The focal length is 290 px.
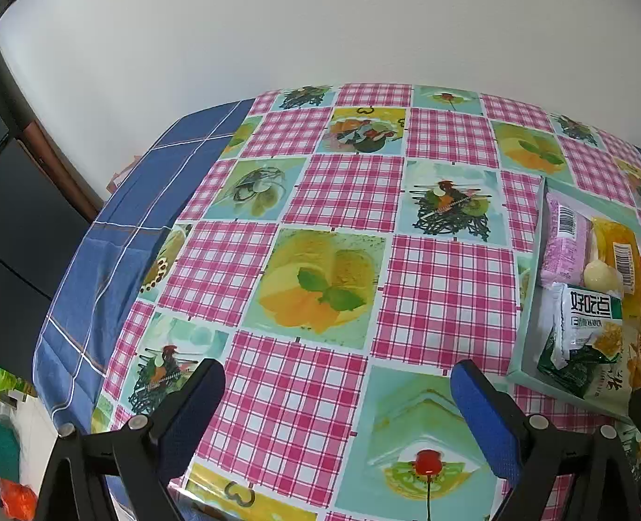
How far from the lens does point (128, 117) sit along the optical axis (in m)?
0.661

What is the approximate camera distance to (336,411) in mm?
194

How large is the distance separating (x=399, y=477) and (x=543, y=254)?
228 mm

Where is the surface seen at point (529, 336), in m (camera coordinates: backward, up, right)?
(-0.186, -0.061, 0.174)

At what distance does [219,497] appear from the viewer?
16.3cm

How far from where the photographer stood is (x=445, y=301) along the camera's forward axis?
0.227 metres

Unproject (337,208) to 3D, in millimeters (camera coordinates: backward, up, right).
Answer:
(-313, 57, 18)

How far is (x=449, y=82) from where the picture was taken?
40.1 centimetres

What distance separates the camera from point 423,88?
16.25 inches

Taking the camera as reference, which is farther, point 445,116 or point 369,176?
point 445,116

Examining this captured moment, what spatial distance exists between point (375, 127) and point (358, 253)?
0.218 meters

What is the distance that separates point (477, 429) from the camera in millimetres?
73

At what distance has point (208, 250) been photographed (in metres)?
0.324

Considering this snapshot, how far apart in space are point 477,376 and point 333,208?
25.2 cm

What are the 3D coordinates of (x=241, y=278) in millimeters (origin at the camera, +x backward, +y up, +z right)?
(-289, -17, -81)

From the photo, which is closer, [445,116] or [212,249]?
[212,249]

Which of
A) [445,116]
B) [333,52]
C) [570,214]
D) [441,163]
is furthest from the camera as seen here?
[333,52]

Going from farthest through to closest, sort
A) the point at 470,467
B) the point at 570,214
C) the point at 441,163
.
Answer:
the point at 441,163
the point at 570,214
the point at 470,467

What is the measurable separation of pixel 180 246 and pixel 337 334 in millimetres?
238

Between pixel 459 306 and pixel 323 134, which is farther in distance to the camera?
pixel 323 134

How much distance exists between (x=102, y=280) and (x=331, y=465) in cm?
40.8

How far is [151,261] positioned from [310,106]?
13.90 inches

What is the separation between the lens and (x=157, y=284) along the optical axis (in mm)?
316
